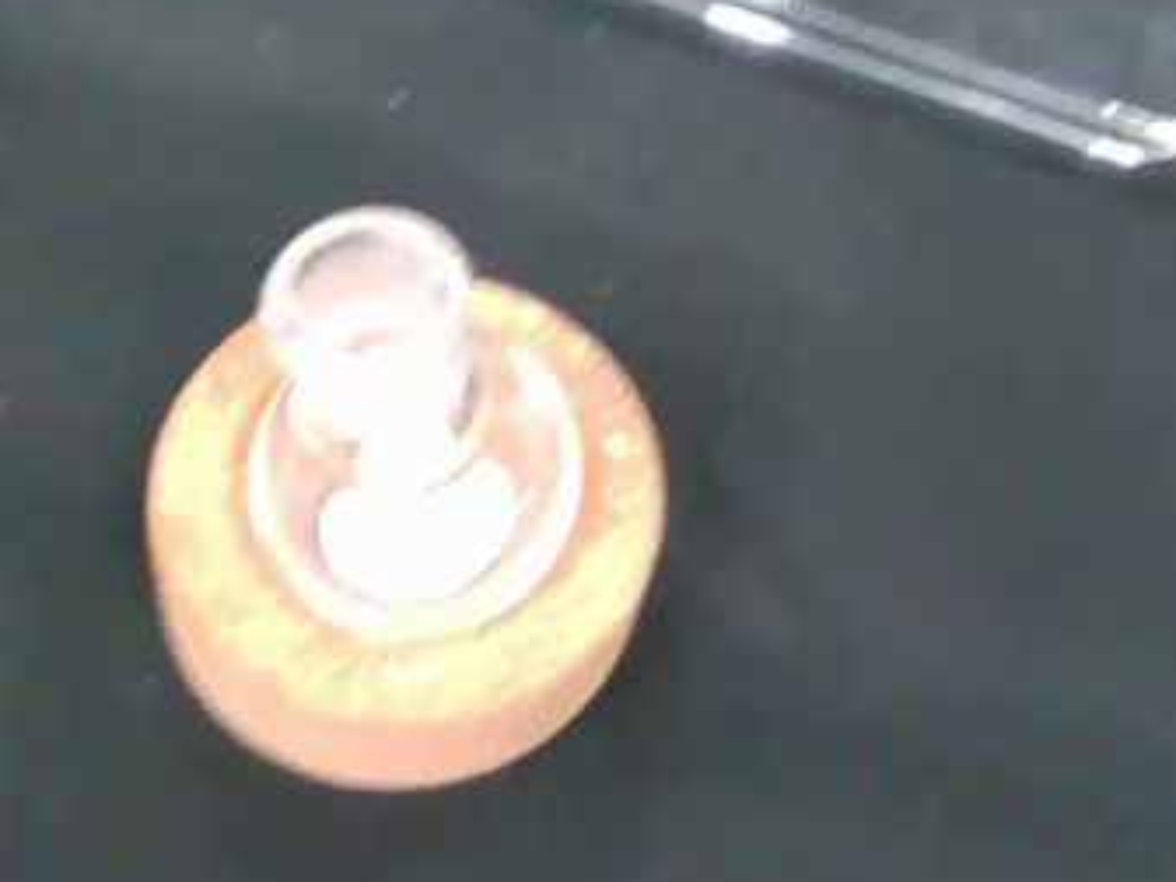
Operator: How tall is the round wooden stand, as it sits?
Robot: 4.1 cm.
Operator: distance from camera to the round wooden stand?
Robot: 31.0 cm.
